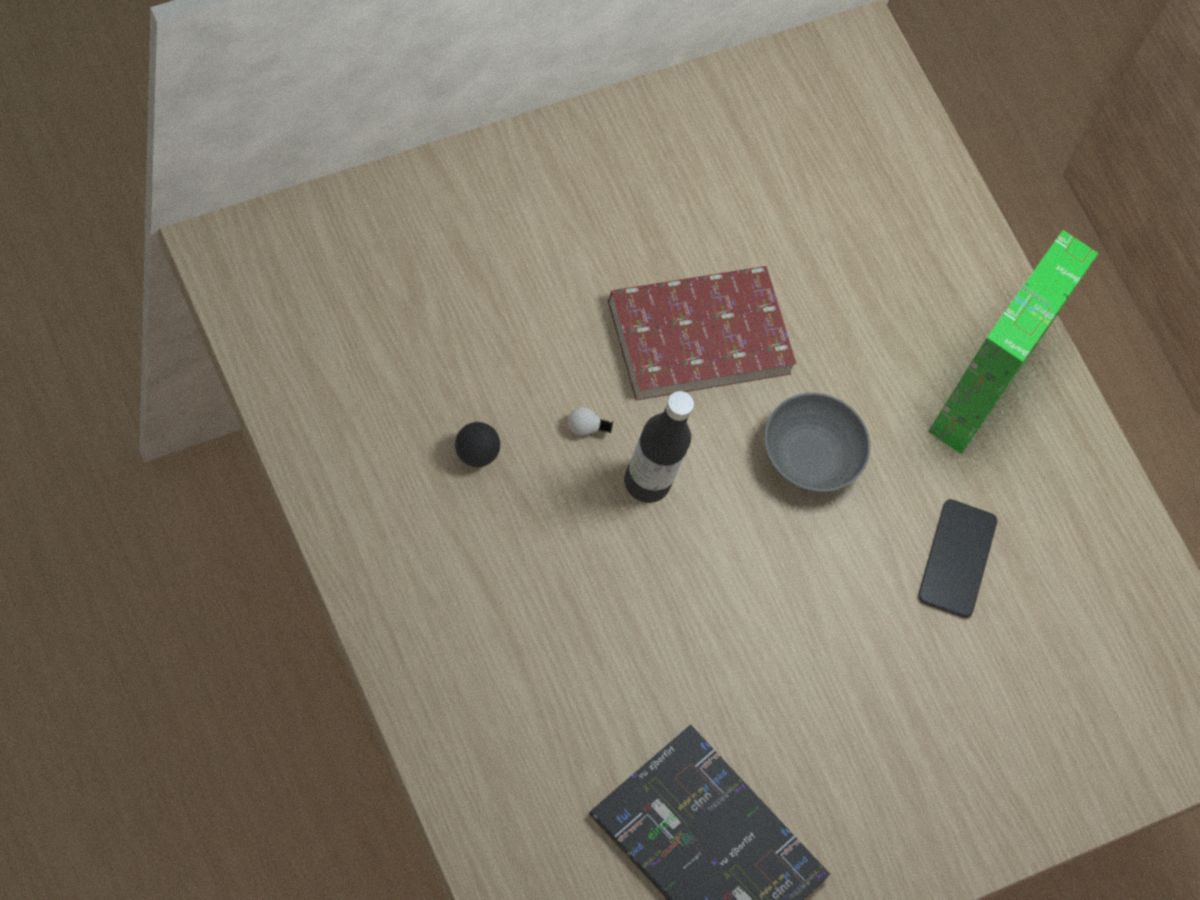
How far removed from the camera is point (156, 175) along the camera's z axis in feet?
11.409

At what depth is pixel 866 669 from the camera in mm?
3508

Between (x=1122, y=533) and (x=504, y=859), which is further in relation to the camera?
(x=1122, y=533)

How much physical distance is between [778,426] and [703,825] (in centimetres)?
53.6

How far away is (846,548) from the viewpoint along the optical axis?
357.1cm

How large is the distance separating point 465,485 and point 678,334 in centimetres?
34.2

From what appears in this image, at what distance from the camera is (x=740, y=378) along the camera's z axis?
11.921ft

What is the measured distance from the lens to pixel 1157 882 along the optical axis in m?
4.231

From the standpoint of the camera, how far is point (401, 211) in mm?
3669

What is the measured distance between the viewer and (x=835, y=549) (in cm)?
356.9

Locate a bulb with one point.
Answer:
[587, 422]

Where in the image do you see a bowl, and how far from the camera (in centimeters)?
[817,442], 362.2 centimeters

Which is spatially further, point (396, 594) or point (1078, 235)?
point (1078, 235)

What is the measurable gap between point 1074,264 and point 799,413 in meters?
0.399

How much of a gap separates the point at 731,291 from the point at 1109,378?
112.3cm

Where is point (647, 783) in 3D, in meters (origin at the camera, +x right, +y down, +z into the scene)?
(0.056, 0.397, 3.388)

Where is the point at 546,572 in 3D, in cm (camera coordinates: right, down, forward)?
(-6.6, 15.0, 349.5)

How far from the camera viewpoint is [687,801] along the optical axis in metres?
3.387

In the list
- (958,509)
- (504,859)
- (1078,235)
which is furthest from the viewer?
(1078,235)
